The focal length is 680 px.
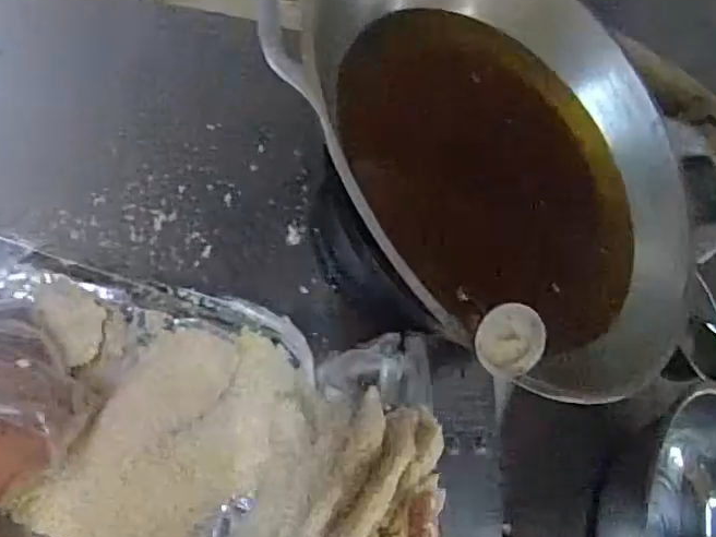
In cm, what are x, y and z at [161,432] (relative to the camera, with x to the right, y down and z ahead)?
(-17.0, 14.2, 55.4)

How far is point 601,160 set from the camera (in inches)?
26.96

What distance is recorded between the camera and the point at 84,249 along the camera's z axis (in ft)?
1.956

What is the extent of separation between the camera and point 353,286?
2.349 ft

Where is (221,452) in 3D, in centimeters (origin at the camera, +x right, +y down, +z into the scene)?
(-12.0, 16.3, 57.4)

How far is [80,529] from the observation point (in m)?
0.489

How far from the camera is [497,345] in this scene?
0.448m

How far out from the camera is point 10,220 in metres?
0.585

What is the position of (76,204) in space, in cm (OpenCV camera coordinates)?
(-26.8, -6.8, 61.5)

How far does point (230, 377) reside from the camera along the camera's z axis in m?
0.599

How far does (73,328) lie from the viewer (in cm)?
53.2

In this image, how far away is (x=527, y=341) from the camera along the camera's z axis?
1.489 feet
